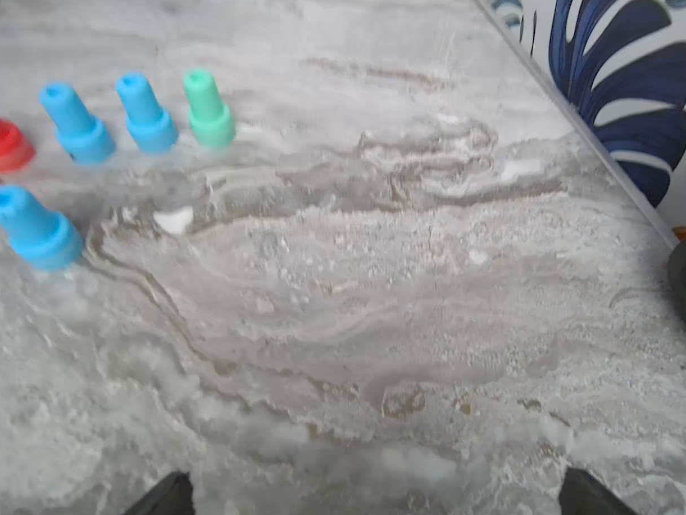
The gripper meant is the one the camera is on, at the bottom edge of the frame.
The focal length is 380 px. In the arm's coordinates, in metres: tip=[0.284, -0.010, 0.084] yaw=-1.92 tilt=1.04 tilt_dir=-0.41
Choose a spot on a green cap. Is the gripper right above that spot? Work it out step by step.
Green cap: at (211, 116)
Spot straight below the gripper: (363, 513)
Error right in the image: about -0.103 m
Error up in the image: about 0.196 m
Image right, in the arm's axes = (cos(yaw), sin(yaw)) = (cos(-1.92), sin(-1.92)) = (-0.342, -0.940)
Image up, in the arm's axes = (-sin(yaw), cos(yaw)) = (0.940, -0.342)
Move = error right * image right + error up * image up = -0.103 * (-0.342, -0.940) + 0.196 * (0.940, -0.342) = (0.219, 0.030) m
Goal = tip + move = (0.284, -0.010) + (0.219, 0.030) = (0.503, 0.020) m
Distance to move = sqrt(0.219^2 + 0.030^2) = 0.221 m
Lined up (within 0.02 m)? 0.221 >= 0.02, so no
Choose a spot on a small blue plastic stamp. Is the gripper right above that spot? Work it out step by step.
Small blue plastic stamp: at (42, 235)
Spot straight below the gripper: (363, 513)
Error right in the image: about -0.162 m
Error up in the image: about 0.105 m
Image right, in the arm's axes = (cos(yaw), sin(yaw)) = (cos(-1.92), sin(-1.92)) = (-0.342, -0.940)
Image up, in the arm's axes = (-sin(yaw), cos(yaw)) = (0.940, -0.342)
Move = error right * image right + error up * image up = -0.162 * (-0.342, -0.940) + 0.105 * (0.940, -0.342) = (0.154, 0.116) m
Goal = tip + move = (0.284, -0.010) + (0.154, 0.116) = (0.438, 0.106) m
Distance to move = sqrt(0.154^2 + 0.116^2) = 0.193 m
Lined up (within 0.02 m)? 0.193 >= 0.02, so no
